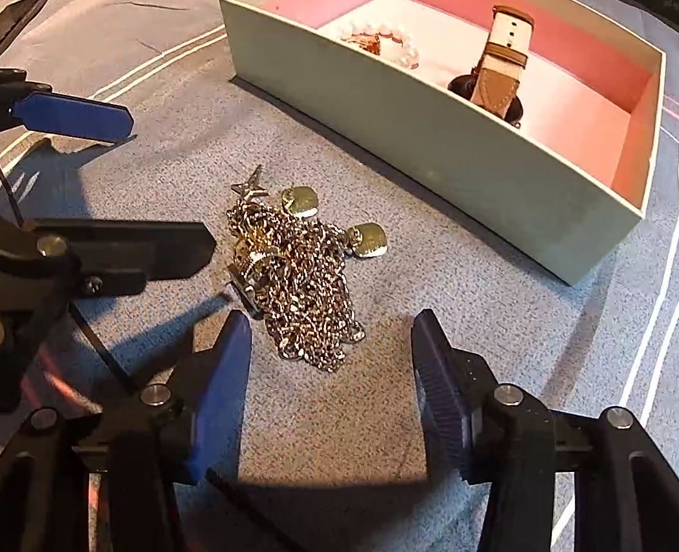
Could you figure out which of the point at (283, 270) and the point at (82, 172) is farther away?
The point at (82, 172).

Could you figure out which of the point at (235, 230) and the point at (519, 170) is farther away?
The point at (235, 230).

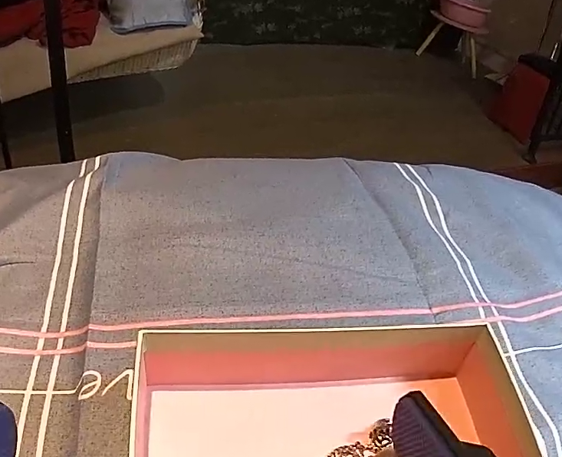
Could you figure out which of the point at (234, 41) and the point at (372, 214) is farther away?
The point at (234, 41).

Could you figure out which of the point at (267, 143) and the point at (471, 239) is farther away?
The point at (267, 143).

